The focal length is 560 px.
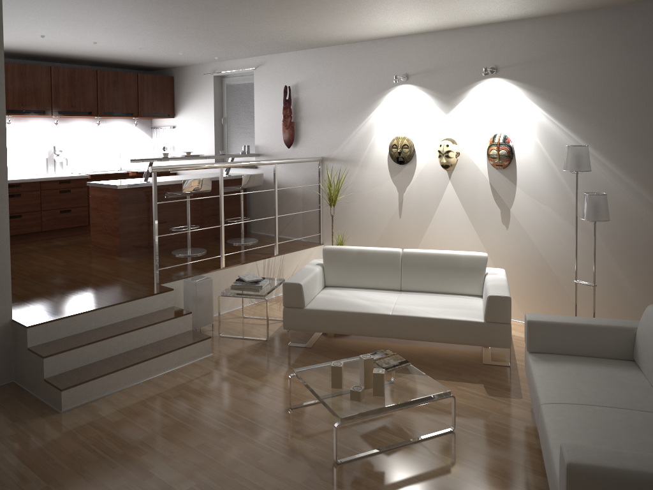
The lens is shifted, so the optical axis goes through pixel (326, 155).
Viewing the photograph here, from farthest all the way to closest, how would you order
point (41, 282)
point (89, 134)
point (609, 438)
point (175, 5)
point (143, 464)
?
1. point (89, 134)
2. point (41, 282)
3. point (175, 5)
4. point (143, 464)
5. point (609, 438)

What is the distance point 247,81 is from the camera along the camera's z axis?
772 centimetres

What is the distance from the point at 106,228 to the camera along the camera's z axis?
6.24m

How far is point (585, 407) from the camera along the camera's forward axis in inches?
110

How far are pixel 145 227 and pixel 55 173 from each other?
2207 millimetres

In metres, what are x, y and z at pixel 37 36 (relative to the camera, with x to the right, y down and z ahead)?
(-2.96, -1.22, 5.71)

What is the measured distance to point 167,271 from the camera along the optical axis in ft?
17.8

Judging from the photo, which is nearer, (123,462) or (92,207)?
(123,462)

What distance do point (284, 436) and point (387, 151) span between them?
3.41m

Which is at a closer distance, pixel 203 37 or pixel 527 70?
pixel 527 70

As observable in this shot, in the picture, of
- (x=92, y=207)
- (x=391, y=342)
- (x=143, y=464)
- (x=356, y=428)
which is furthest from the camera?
(x=92, y=207)

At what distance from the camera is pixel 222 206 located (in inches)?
218

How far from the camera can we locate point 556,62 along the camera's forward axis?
4923mm

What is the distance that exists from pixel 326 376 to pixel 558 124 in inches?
118

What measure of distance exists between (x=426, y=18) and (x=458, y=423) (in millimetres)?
3279

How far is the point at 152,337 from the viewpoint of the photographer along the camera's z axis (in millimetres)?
4377

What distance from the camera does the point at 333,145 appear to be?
21.6 ft

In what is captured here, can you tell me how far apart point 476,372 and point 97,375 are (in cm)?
269

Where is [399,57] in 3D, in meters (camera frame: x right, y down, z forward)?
(0.78, -1.05, 5.96)

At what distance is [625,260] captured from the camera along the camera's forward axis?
4.62 meters

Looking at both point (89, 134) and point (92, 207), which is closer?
point (92, 207)

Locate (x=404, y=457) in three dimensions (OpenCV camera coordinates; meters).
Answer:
(0.43, 1.65, 3.06)

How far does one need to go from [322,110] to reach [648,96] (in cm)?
343
